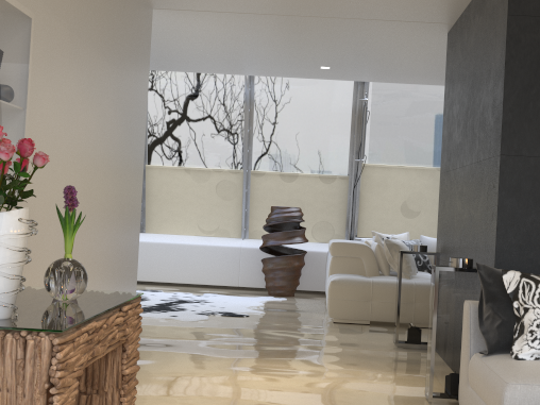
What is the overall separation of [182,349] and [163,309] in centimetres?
274

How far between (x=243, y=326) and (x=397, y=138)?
16.8 ft

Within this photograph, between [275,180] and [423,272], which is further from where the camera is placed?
[275,180]

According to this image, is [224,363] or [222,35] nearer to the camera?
[224,363]

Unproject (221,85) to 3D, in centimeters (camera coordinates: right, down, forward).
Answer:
(-69, -166, 1343)

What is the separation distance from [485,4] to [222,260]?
7528mm

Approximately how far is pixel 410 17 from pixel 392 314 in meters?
3.37

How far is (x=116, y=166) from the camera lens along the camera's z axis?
7.27 meters

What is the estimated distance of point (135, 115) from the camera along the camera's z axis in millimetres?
7904

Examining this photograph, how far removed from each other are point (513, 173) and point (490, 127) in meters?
0.51

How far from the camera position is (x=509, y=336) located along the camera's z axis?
5.16 meters

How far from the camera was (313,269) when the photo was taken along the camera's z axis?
44.1ft

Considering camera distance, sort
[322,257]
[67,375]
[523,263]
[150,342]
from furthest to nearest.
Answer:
1. [322,257]
2. [150,342]
3. [523,263]
4. [67,375]

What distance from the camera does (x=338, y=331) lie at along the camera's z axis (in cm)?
942

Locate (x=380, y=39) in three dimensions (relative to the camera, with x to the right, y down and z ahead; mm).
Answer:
(1082, -1598, 9222)

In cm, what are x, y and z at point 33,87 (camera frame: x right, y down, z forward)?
(-127, -62, 509)

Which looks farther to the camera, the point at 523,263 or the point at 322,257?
the point at 322,257

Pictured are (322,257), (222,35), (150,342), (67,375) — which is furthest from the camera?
(322,257)

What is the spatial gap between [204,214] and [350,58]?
4.33m

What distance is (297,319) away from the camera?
10261mm

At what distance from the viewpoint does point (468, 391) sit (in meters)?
5.41

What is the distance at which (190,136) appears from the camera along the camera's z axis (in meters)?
13.7

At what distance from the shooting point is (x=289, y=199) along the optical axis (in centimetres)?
1381
